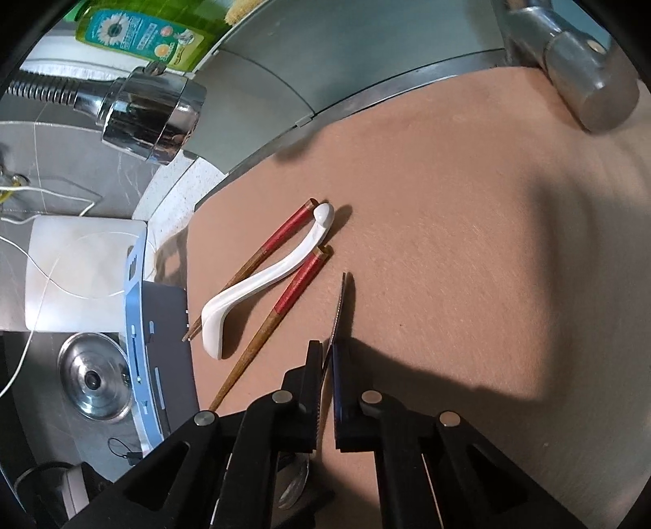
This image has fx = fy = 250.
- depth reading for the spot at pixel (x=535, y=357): 69 millimetres.
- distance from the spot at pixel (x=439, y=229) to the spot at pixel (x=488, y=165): 38 millimetres.
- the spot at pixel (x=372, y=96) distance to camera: 150 millimetres.
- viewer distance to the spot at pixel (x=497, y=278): 82 millimetres.
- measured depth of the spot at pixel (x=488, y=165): 82 millimetres.
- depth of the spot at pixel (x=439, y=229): 97 millimetres.
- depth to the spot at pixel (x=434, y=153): 97 millimetres.
